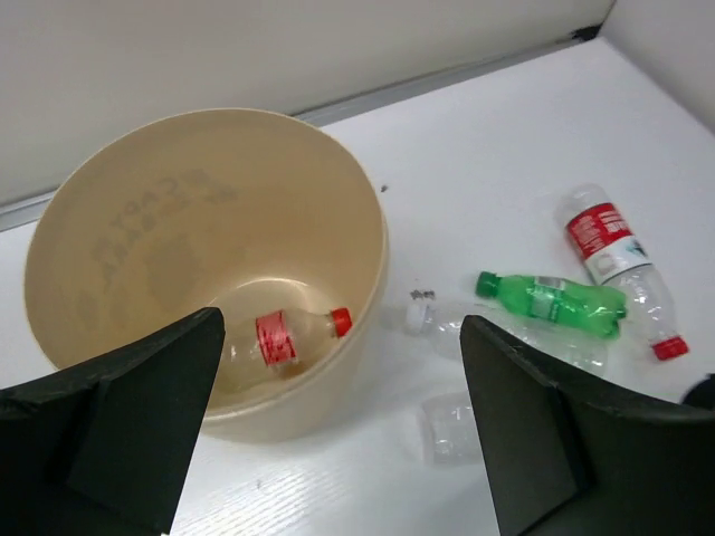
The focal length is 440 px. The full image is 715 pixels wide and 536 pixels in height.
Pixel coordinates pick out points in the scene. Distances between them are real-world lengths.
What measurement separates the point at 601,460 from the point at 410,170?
0.593 m

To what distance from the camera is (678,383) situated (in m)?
0.492

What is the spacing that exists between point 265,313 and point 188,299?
3.39 inches

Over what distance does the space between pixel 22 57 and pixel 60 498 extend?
0.562 m

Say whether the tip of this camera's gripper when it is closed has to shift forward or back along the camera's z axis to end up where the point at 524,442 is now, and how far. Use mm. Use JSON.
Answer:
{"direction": "back", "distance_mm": 58}

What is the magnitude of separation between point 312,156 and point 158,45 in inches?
12.17

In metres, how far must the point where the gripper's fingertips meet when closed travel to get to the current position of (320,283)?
0.361

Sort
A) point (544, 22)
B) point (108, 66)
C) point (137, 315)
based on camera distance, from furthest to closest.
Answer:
point (544, 22), point (108, 66), point (137, 315)

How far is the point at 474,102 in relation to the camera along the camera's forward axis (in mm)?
700

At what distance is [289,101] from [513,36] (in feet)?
1.332

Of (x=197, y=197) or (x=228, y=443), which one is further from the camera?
(x=228, y=443)

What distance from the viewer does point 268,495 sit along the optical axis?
430mm

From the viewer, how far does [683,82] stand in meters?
0.710

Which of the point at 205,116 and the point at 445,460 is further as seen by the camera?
the point at 445,460

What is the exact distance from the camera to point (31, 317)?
0.262 metres

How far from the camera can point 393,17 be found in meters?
0.615

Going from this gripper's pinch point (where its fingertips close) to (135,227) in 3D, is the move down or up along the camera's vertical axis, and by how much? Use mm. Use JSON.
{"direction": "up", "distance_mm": 55}

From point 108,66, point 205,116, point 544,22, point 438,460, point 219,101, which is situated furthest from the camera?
point 544,22

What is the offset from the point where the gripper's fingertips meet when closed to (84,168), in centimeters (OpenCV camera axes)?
(-19.2, -9.2, 16.6)

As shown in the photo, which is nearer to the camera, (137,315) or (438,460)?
(137,315)

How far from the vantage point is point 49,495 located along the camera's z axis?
6.9cm

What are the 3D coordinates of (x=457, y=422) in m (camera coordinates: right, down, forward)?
(0.106, 0.160, 0.466)

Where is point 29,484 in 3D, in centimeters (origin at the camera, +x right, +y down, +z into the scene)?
(-4.9, 3.2, 6.5)

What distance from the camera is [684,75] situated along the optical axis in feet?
2.313

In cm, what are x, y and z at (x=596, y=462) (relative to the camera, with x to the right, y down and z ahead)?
(3.5, 2.8, 6.5)

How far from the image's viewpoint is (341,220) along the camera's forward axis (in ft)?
1.229

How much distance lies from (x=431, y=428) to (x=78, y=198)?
38.6cm
